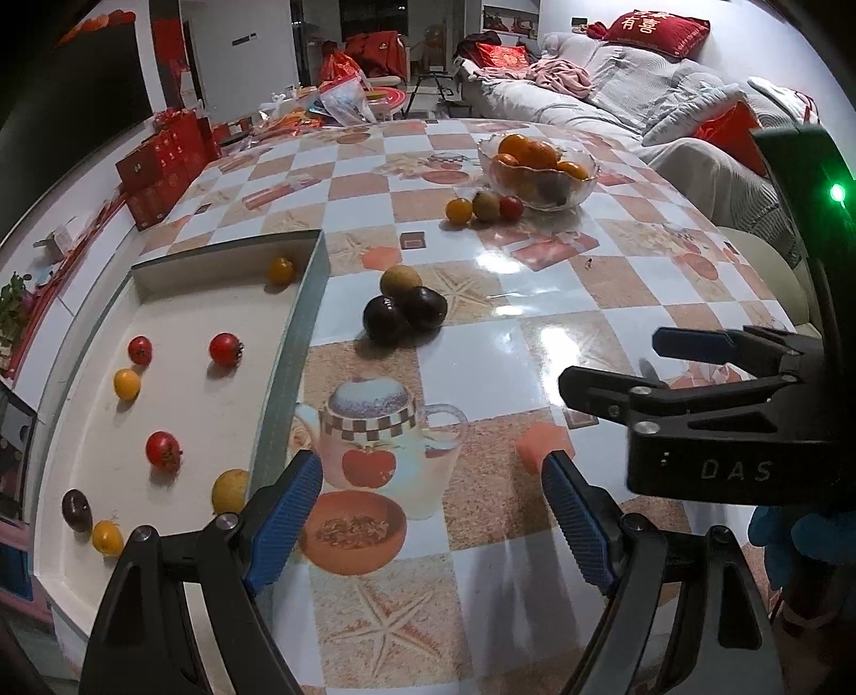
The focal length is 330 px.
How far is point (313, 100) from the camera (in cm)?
74.4
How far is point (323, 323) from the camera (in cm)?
20.4
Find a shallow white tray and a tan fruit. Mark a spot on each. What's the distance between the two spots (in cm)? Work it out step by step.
Shallow white tray: pixel (316, 278), depth ≈ 19.8 cm
Tan fruit: pixel (400, 281), depth ≈ 19.5 cm
Difference in the image plane ≈ 5.5 cm
Depth difference = 19.8 - 19.5 = 0.3 cm
Total distance = sqrt(difference in the image plane^2 + depth difference^2) = sqrt(5.5^2 + 0.3^2) = 5.5 cm
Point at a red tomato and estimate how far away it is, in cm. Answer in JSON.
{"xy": [511, 207], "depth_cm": 26.2}
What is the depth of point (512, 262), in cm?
23.7
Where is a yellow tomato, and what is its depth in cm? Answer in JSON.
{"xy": [459, 210], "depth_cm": 25.6}
